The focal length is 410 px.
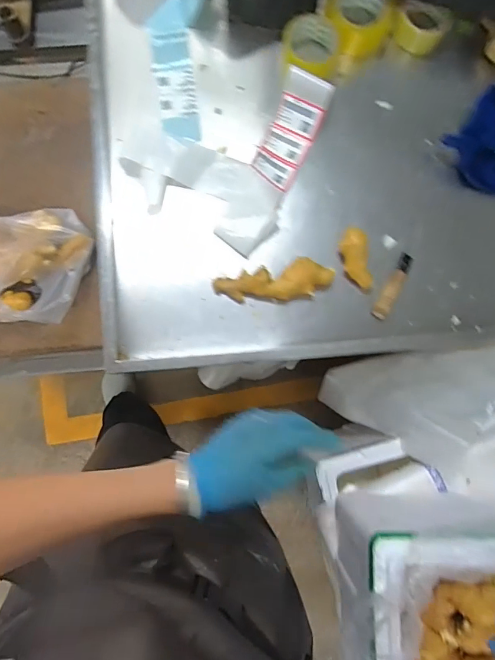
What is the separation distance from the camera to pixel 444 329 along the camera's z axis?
25.83 inches

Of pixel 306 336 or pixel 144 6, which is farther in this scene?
pixel 144 6

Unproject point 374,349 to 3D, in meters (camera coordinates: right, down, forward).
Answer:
(0.203, 0.031, 0.657)

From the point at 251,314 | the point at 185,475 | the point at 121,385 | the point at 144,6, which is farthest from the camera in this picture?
the point at 121,385

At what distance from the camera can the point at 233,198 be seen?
65.7 centimetres

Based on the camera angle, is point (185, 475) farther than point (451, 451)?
No

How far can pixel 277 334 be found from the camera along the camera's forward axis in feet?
2.12

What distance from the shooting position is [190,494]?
0.37 m

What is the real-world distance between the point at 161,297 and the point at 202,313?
0.227ft

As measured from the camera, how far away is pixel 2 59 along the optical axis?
997mm

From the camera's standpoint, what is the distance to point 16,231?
785 mm

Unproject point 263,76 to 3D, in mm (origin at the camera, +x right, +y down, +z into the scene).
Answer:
(28, -443, 716)

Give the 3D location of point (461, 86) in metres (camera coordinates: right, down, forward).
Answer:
(0.364, -0.413, 0.697)

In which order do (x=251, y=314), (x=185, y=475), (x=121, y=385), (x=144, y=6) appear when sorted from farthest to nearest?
(x=121, y=385) > (x=144, y=6) > (x=251, y=314) > (x=185, y=475)

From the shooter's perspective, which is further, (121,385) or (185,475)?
(121,385)

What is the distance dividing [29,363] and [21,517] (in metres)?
0.67

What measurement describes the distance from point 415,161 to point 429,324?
0.27m

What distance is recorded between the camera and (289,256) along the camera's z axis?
64.0 centimetres

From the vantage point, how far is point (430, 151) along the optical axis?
2.202 feet

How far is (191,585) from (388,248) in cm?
53.9

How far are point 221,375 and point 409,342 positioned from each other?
332 mm

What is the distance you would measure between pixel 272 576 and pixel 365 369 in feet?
1.41

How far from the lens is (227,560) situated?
0.43m
